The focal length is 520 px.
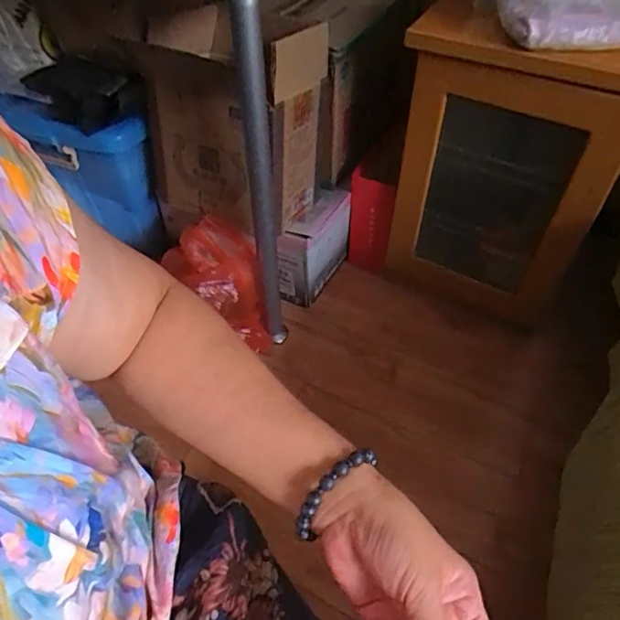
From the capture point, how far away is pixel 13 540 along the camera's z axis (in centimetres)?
21.5

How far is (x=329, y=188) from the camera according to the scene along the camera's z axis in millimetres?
1123

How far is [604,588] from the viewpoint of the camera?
1.555 ft

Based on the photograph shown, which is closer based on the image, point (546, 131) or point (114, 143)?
point (546, 131)

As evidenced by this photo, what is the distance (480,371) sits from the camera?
1023mm

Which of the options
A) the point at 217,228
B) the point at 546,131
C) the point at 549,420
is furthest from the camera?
the point at 217,228

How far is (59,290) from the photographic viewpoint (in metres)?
0.25

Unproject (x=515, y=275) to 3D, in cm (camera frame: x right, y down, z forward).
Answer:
(40.0, -6.7, 100.5)

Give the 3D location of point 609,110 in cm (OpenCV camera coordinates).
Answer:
(41.2, -27.5, 70.9)

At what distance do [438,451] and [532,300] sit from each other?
13.63 inches

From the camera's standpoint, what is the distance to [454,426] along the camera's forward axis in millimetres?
978

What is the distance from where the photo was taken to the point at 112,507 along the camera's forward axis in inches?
11.45

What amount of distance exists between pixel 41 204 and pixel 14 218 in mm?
23

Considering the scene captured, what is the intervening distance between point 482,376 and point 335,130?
1.979 feet

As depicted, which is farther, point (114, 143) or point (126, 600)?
point (114, 143)

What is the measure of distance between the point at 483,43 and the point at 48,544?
0.77 m

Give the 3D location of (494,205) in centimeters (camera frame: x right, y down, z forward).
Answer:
(33.8, -19.2, 94.7)

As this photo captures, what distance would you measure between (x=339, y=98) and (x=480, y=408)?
673mm

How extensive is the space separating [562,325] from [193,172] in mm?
784

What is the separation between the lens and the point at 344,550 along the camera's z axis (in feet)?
1.04

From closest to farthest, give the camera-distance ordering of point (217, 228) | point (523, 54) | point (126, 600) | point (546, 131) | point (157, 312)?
point (126, 600), point (157, 312), point (523, 54), point (546, 131), point (217, 228)

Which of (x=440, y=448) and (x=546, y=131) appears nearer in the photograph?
(x=546, y=131)

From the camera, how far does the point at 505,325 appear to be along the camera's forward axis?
1.05m
